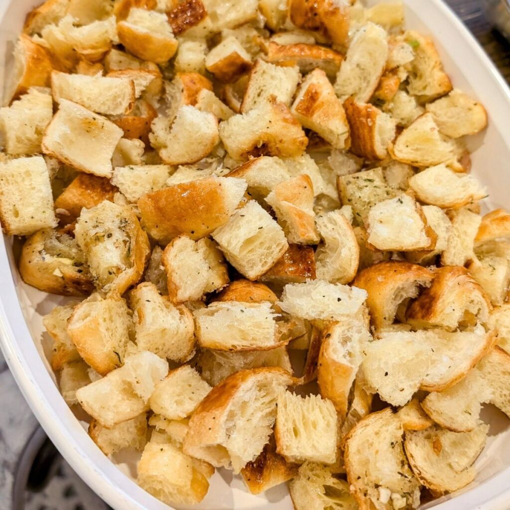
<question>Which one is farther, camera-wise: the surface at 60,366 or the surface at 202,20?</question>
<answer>surface at 202,20</answer>
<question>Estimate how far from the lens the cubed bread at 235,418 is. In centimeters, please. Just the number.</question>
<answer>28.5</answer>
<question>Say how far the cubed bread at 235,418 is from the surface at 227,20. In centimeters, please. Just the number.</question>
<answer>18.9</answer>
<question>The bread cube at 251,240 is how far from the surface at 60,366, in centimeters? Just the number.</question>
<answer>9.1</answer>
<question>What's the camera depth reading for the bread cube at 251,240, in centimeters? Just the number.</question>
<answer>31.3</answer>
